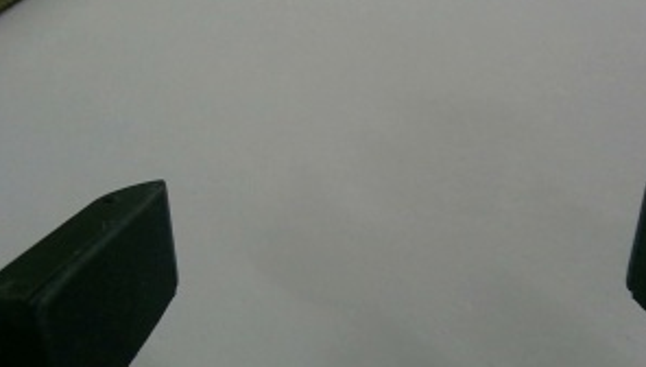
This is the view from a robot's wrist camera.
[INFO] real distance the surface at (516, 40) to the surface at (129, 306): 0.23 m.
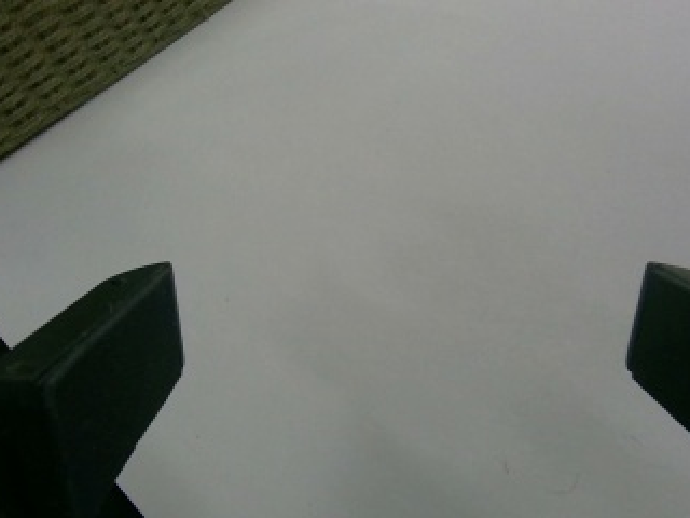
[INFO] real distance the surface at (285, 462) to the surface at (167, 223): 0.17 m.
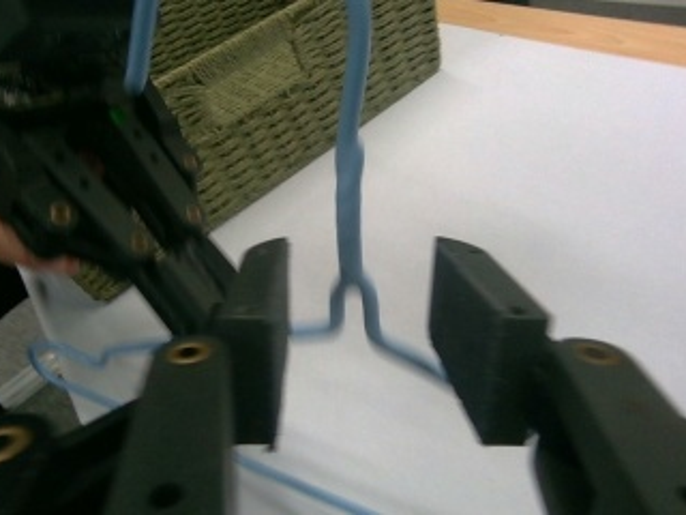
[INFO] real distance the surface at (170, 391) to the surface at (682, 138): 0.38 m.
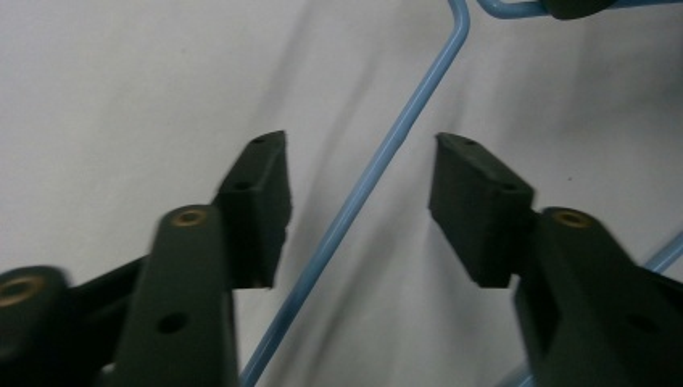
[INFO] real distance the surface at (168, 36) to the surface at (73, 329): 0.13 m.
